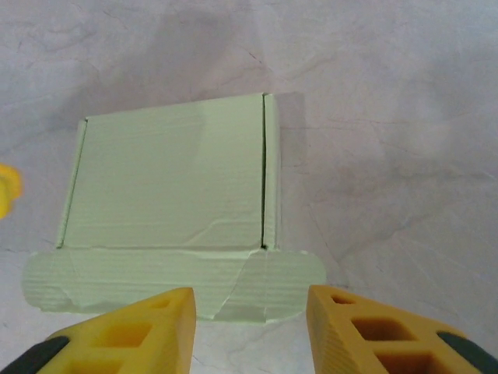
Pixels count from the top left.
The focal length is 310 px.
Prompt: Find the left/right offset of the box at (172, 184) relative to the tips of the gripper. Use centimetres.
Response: Maybe 4.9 centimetres to the left.

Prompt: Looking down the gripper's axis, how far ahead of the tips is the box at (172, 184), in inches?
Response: About 4.4 inches along the axis.

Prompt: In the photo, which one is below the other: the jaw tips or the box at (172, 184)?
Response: In the photo, the jaw tips are below the box at (172, 184).

